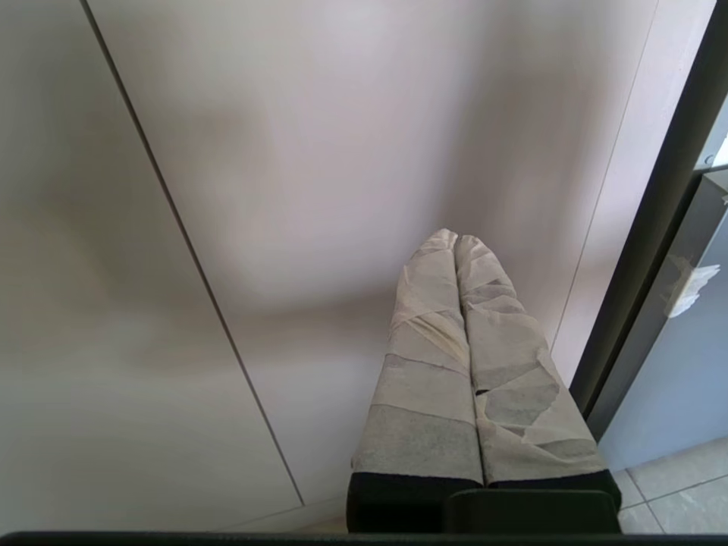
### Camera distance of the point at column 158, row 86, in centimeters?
38.9 cm

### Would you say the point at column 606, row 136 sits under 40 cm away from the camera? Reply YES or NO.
NO

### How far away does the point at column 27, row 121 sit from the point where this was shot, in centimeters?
38.9 cm

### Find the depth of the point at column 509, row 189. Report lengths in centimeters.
53.5 cm

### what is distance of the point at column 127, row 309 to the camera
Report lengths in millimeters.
533 mm

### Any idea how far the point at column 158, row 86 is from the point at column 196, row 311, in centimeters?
24.7 cm

